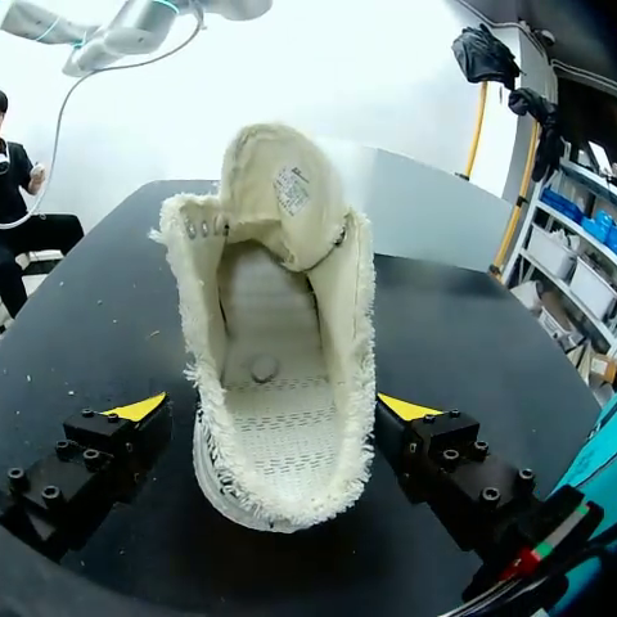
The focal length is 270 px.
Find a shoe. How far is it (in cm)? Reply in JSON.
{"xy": [273, 387], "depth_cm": 14.7}
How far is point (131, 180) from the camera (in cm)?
129.9
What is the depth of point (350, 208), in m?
0.124
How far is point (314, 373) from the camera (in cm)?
15.8
